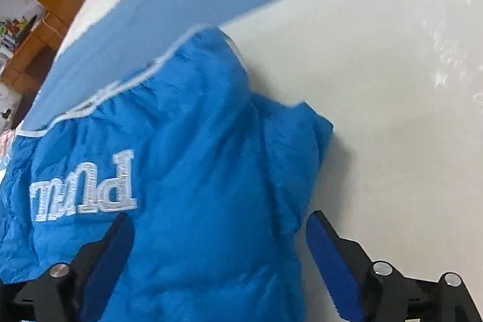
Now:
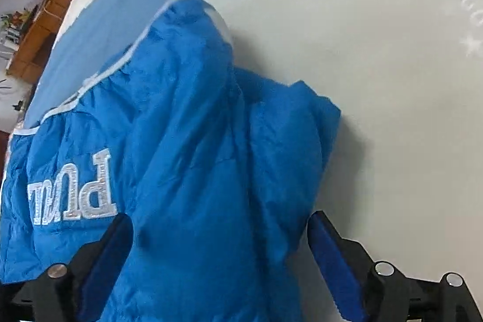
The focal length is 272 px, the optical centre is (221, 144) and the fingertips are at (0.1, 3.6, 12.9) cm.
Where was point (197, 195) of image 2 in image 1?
[227, 184]
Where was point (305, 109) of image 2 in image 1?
[307, 123]
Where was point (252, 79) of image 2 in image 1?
[260, 100]
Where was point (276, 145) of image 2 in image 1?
[286, 148]
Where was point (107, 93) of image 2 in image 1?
[130, 102]
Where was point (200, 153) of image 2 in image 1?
[227, 151]
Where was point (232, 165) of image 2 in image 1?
[254, 162]
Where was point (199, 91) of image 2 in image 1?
[228, 104]
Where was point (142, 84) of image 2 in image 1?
[171, 96]
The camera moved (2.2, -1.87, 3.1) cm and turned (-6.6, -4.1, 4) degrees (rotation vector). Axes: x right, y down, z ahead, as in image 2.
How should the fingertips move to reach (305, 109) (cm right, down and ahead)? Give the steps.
Match in image 1: (307, 123)
Lens distortion: small
Without the rotation = (307, 123) rotated by (6.6, 4.1, -4) degrees = (328, 83)
Parallax in y = 83 - 109 = -26 px
Pixels from centre = 83 - 144 = -61 px
Depth = (focal length * move down - pixels from centre * move ahead) / parallax = (272 * (-1.87) - (-61) * 3.1) / (-26) = (-508.64 - (-189.1)) / (-26) = -319.54 / (-26) = 12.3 cm
Right of the camera = (x - centre x) * depth / focal length = (305 - 221) * 12.3 / 272 = 3.8 cm
Down from the camera = (y - centre y) * depth / focal length = (109 - 144) * 12.3 / 272 = -1.6 cm
Offset = (right, down, depth) - fingertips = (3.8, -1.6, 12.3) - (0.1, 3.6, 12.9) = (3.7, -5.2, -0.6) cm
Would closing now pinch that exact spot? no
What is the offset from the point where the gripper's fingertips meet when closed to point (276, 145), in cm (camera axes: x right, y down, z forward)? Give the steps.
Match in image 1: (286, 148)
Lens distortion: small
Without the rotation = (286, 148) rotated by (6.6, 4.1, -4) degrees = (306, 111)
Parallax in y = 111 - 145 = -34 px
Pixels from centre = 111 - 144 = -33 px
Depth = (focal length * move down - pixels from centre * move ahead) / parallax = (272 * (-1.87) - (-33) * 3.1) / (-34) = (-508.64 - (-102.3)) / (-34) = -406.34 / (-34) = 12.0 cm
Right of the camera = (x - centre x) * depth / focal length = (276 - 221) * 12.0 / 272 = 2.4 cm
Down from the camera = (y - centre y) * depth / focal length = (145 - 144) * 12.0 / 272 = 0.0 cm
Offset = (right, down, depth) - fingertips = (2.4, 0.0, 12.0) - (0.1, 3.6, 12.9) = (2.3, -3.6, -0.9) cm
Would closing now pinch that exact spot? no
